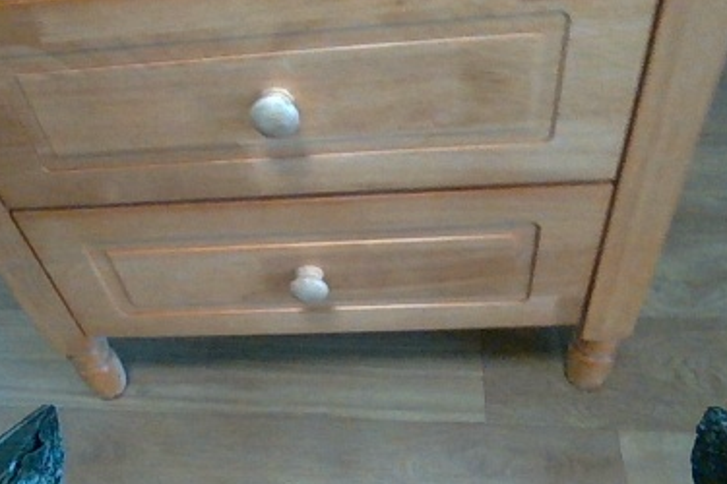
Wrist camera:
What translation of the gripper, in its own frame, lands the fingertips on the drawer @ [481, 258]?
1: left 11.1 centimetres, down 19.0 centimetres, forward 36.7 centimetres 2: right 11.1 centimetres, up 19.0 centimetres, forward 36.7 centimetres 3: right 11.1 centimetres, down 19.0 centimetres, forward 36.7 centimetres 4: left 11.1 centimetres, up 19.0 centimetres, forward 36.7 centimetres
3: right 11.1 centimetres, down 19.0 centimetres, forward 36.7 centimetres
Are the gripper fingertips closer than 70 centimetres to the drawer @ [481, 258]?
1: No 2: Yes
2: Yes
